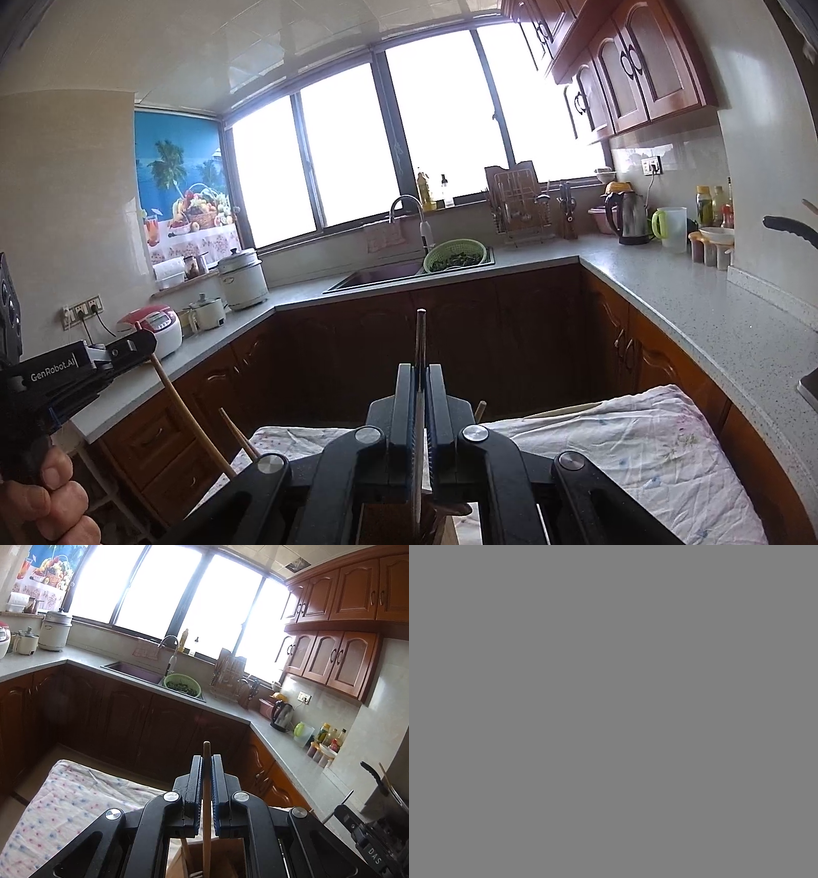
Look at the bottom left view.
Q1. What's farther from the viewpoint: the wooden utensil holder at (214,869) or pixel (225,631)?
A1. pixel (225,631)

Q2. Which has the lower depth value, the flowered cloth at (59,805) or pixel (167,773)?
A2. the flowered cloth at (59,805)

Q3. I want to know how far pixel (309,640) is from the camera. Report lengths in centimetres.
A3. 132.4 centimetres

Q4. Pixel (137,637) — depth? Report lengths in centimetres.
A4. 173.2 centimetres

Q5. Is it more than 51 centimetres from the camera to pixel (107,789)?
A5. no

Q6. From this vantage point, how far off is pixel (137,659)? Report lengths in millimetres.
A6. 1645 millimetres

